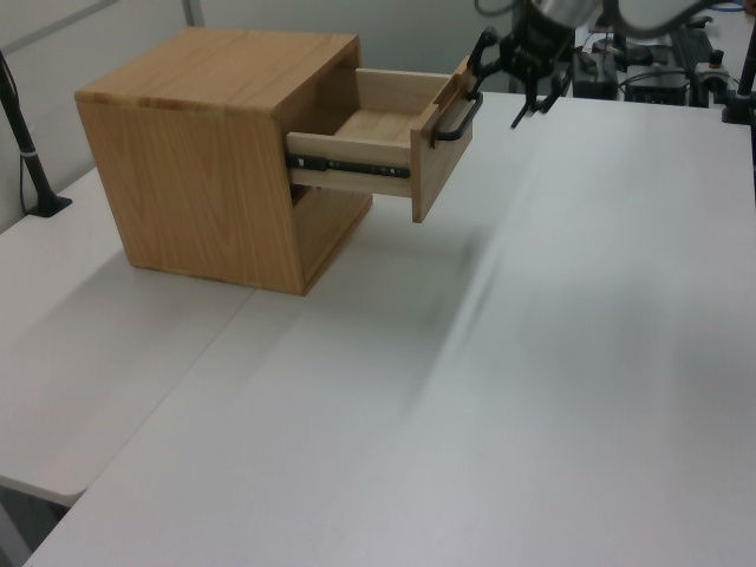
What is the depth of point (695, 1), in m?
0.80
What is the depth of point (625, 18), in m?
0.82
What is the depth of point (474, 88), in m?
1.07
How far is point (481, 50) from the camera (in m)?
1.03
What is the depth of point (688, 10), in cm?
80.2
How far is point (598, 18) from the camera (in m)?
0.96
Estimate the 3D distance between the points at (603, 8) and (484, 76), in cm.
18.3
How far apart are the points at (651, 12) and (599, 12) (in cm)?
15.5
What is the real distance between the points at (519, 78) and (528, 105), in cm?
4.2
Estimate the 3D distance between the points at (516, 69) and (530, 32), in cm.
6.8
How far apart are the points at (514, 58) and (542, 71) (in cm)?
4.4
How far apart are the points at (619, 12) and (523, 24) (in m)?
0.17
